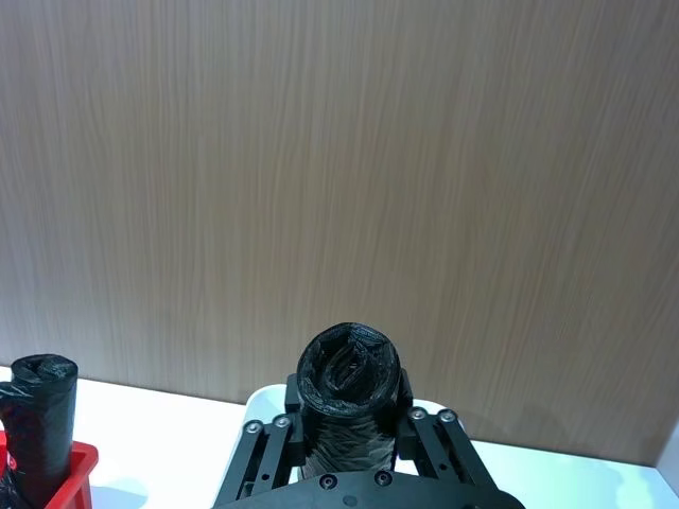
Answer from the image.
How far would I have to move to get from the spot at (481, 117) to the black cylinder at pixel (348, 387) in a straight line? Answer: 33.2cm
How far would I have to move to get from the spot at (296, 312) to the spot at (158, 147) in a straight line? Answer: 22.9cm
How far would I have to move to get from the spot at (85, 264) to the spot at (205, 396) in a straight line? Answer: 21.8cm
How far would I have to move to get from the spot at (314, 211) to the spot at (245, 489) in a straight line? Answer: 33.9cm
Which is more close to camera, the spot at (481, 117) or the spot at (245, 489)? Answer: the spot at (245, 489)
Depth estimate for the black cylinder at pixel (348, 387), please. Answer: 13.5cm
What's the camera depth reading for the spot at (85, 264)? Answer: 48.6cm
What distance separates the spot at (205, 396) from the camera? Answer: 53.8cm
